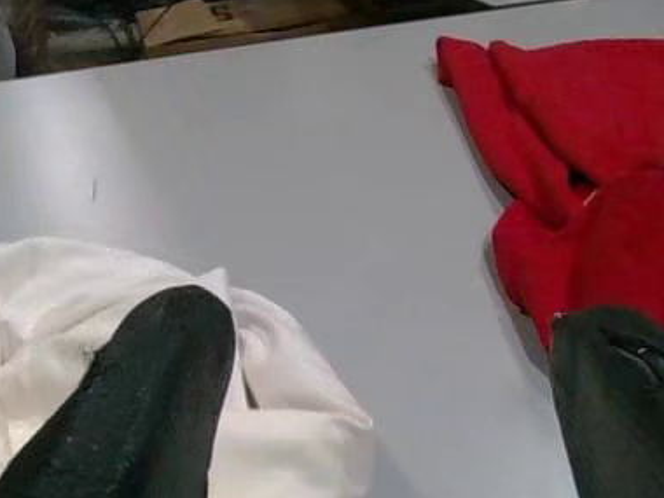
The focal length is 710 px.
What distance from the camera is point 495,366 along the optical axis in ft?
0.968

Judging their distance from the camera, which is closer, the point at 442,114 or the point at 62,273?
the point at 62,273

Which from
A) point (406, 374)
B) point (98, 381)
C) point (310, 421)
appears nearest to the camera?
point (98, 381)

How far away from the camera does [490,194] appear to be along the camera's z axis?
42.4cm

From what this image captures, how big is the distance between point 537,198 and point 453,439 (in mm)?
163

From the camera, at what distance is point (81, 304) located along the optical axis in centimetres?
27.6

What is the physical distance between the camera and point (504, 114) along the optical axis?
1.603ft

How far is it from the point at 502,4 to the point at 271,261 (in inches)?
21.94

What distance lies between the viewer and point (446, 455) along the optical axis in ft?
0.843

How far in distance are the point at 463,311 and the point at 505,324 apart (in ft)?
0.066

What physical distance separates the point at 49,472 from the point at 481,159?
42.8cm

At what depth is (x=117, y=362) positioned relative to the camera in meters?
0.078

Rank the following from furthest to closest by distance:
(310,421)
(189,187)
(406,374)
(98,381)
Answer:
(189,187) → (406,374) → (310,421) → (98,381)

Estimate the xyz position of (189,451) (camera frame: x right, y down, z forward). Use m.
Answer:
(-0.016, 0.023, 0.078)

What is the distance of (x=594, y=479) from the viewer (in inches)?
3.38

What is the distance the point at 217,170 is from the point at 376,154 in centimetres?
10.7

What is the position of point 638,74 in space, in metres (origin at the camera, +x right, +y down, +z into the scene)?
(0.221, -0.126, 0.517)

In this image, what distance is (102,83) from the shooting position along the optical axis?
656 mm

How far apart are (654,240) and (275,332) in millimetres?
165

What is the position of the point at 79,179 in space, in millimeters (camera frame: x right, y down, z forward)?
(-169, -46, 480)

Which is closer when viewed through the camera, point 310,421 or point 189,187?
point 310,421

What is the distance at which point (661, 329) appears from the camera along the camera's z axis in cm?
8.3
